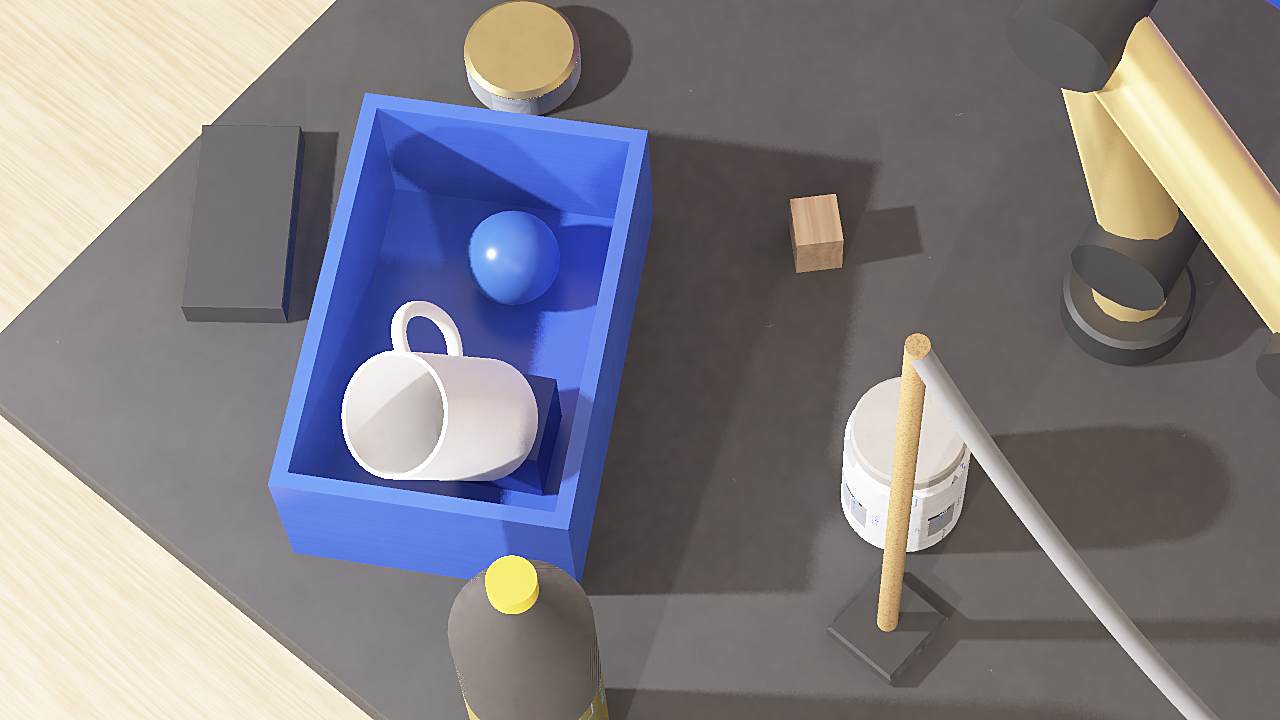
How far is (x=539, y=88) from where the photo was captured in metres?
2.154

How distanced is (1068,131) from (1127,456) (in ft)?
0.855

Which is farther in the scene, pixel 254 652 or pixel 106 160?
pixel 106 160

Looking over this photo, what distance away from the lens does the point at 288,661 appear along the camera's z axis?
290.6 cm

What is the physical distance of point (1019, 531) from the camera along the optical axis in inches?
79.89

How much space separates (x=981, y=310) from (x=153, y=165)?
4.292 ft

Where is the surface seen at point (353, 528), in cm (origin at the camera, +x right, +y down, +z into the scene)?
(-19.2, 11.3, 197.9)

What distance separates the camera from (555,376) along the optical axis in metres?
2.089

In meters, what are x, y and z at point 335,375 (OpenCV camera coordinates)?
(-0.210, 0.011, 2.044)

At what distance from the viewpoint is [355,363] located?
6.889 ft

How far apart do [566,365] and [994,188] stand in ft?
1.110

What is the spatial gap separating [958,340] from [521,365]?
0.310 meters

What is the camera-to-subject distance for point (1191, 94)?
1.803 meters

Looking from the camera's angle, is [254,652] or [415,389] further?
[254,652]

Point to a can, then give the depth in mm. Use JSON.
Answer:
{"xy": [522, 57], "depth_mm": 2166}

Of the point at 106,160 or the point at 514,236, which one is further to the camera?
the point at 106,160

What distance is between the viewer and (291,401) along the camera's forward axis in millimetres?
1959

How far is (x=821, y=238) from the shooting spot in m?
2.085

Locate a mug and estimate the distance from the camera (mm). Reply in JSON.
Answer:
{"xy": [412, 410], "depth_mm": 1979}
